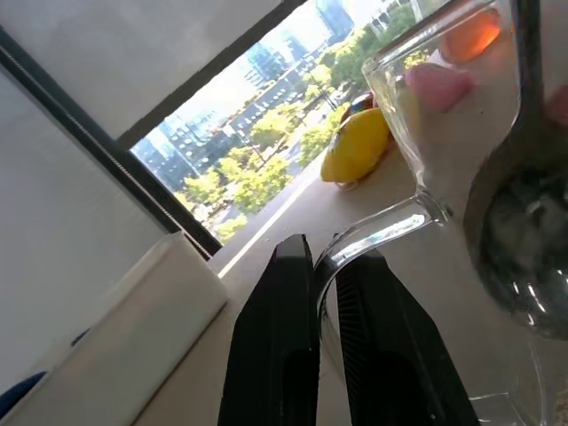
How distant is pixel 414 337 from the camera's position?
0.064 meters

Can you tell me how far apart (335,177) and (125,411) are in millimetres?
329

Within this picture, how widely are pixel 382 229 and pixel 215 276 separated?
1.067ft

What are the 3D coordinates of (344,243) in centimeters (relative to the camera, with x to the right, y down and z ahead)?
(1.4, 0.7, 8.4)

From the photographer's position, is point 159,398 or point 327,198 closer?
point 159,398

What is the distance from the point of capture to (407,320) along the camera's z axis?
6.7 centimetres

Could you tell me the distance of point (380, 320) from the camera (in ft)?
0.215

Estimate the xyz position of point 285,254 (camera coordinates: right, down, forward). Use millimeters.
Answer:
(0, 9, 81)

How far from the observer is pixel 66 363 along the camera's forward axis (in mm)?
280

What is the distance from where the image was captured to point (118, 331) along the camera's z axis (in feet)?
1.016

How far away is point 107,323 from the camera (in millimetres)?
305

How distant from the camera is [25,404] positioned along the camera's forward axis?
0.259 metres

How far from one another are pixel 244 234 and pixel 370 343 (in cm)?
62.3

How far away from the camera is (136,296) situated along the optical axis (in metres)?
0.322

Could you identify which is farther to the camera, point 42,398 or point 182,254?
point 182,254

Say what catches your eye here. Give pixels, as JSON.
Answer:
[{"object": "spoon scoop", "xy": [523, 239]}]

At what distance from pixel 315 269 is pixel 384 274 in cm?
1.6
